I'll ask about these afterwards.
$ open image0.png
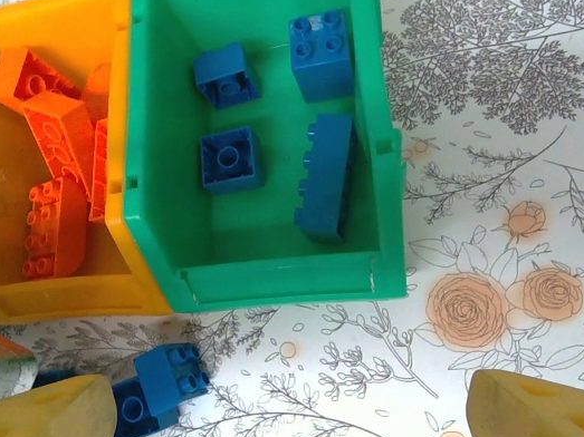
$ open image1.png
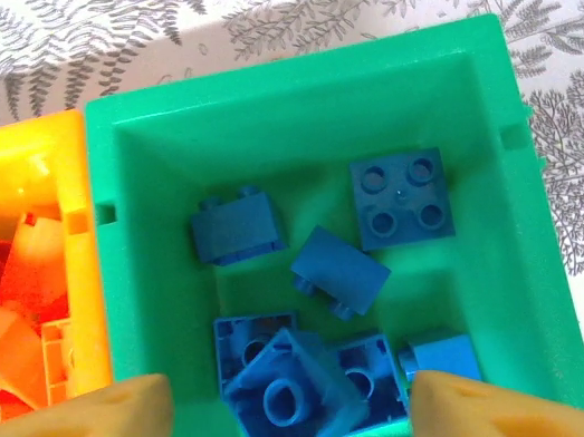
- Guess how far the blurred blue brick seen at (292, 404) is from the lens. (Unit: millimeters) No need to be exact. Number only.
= 142
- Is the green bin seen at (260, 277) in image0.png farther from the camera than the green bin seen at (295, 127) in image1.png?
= yes
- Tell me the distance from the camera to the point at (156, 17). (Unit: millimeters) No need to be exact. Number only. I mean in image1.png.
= 218
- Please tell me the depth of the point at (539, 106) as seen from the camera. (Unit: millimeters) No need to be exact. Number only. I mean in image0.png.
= 239
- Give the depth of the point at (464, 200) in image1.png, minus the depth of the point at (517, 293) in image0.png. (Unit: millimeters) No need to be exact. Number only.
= -78
